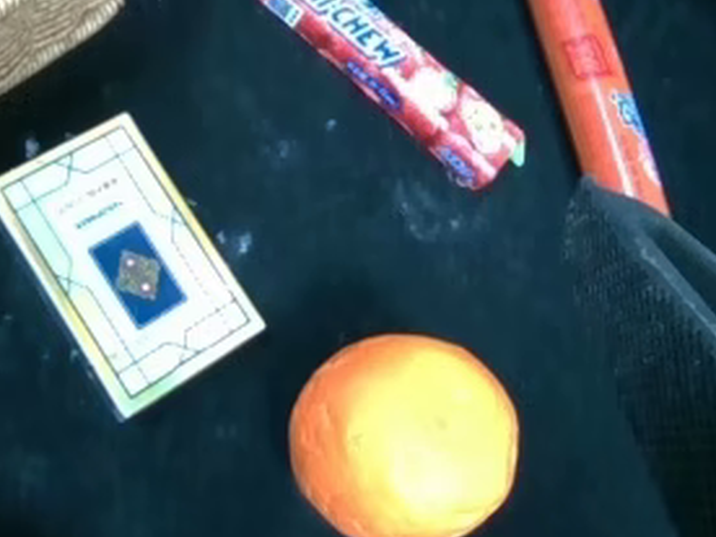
### Check: the point at (701, 437) nearer than 13cm to camera?
yep

### The point at (201, 221) is how far from the camera? No need to be exact.
roughly 32cm

### Depth estimate for the point at (489, 149), please. No need to be exact.
roughly 36cm

### Estimate the true distance between the point at (520, 284) and the point at (701, 437). No need to be exact.
roughly 27cm

### Let me know whether the point at (582, 418) is farther from the camera than 54cm.
nope

